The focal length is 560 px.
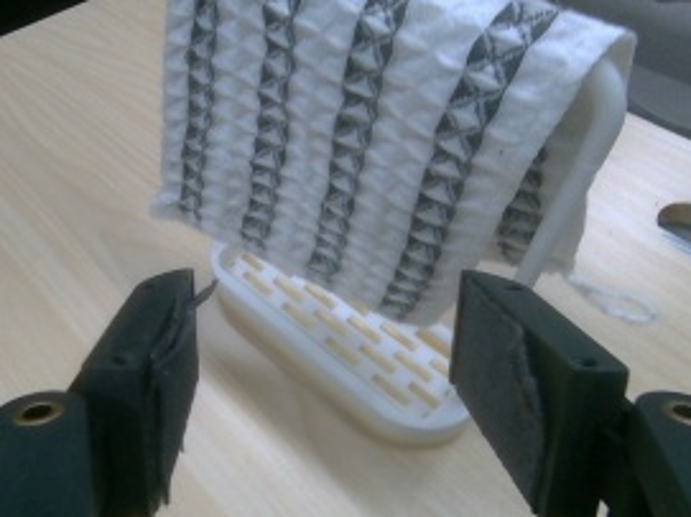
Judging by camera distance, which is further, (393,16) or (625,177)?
(625,177)

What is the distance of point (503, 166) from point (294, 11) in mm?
77

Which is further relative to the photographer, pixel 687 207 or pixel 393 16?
pixel 687 207

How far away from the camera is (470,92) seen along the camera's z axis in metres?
0.15

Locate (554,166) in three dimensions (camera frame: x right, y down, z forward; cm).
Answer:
(6.2, -2.7, 17.5)

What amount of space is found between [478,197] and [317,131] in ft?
0.19

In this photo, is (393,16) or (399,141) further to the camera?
(399,141)

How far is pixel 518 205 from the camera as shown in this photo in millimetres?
202

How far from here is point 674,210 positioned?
1.290 feet

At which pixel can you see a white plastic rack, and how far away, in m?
[348, 350], 0.289 m

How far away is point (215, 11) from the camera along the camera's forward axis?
0.18 meters

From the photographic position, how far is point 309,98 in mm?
182

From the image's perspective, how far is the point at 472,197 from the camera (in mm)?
168

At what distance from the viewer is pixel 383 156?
17.9 centimetres

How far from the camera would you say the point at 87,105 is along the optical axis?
0.42m

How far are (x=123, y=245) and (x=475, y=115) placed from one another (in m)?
0.26

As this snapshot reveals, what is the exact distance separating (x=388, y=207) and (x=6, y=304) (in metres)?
0.24

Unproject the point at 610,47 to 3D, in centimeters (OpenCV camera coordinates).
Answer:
(6.0, -4.8, 13.6)
